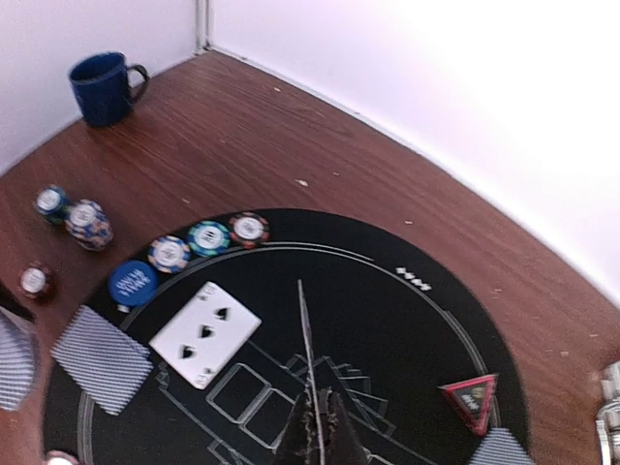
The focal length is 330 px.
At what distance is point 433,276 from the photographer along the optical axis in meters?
0.35

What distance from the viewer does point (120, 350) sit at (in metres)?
0.25

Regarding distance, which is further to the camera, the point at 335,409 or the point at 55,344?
the point at 55,344

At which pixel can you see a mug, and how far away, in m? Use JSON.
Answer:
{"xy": [102, 87], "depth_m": 0.353}

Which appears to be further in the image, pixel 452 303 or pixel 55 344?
pixel 452 303

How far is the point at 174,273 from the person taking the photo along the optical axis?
303 millimetres

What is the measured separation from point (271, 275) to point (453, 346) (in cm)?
20.4

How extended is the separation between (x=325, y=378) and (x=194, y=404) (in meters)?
0.12

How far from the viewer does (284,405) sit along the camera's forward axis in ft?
0.83

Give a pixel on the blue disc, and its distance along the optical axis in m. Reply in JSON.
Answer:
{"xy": [132, 283], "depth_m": 0.285}

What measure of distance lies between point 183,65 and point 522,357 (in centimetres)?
70.1

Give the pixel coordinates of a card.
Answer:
(308,359)

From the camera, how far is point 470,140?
437mm

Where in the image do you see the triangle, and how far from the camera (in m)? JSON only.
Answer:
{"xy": [470, 399], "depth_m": 0.270}

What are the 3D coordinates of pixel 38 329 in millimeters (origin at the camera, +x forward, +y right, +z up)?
(238, -278, -101)

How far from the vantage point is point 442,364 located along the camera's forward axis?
0.29 m

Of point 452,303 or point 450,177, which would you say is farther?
point 450,177

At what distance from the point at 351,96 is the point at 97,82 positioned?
39.0 centimetres

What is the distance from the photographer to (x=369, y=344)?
0.30 meters

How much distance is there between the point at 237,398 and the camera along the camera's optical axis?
24.9cm

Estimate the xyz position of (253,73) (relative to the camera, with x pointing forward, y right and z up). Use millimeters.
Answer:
(537, -110, 280)
